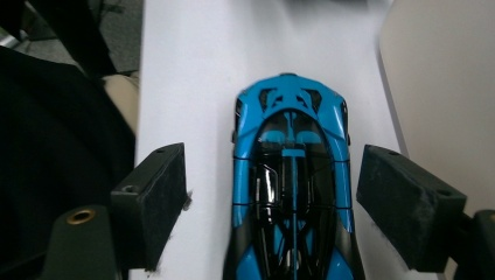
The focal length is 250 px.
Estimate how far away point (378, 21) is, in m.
0.199
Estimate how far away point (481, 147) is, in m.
0.160
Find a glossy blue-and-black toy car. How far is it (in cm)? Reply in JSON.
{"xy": [292, 180], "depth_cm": 12.7}
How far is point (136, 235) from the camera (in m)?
0.064
